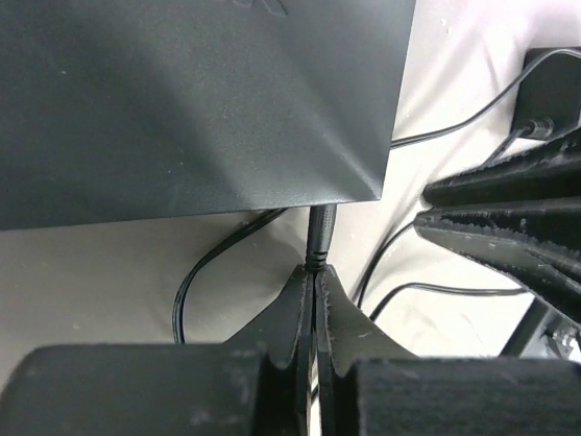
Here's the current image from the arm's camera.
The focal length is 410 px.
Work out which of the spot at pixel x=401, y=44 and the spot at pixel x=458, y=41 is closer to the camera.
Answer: spot at pixel x=401, y=44
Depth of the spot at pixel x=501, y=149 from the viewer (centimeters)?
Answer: 18.7
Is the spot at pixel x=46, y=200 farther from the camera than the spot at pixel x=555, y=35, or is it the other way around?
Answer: spot at pixel x=555, y=35
